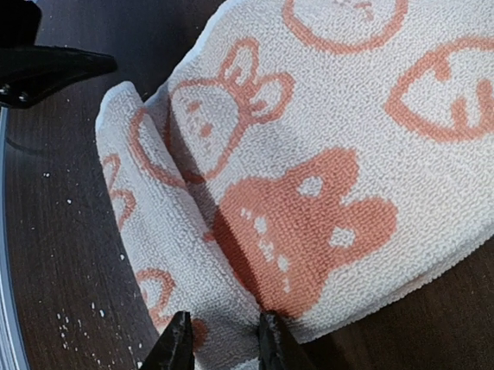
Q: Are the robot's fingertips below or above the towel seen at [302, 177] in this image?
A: Below
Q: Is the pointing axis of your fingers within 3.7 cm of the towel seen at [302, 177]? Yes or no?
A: No
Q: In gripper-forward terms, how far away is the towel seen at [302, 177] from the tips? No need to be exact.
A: 2 cm
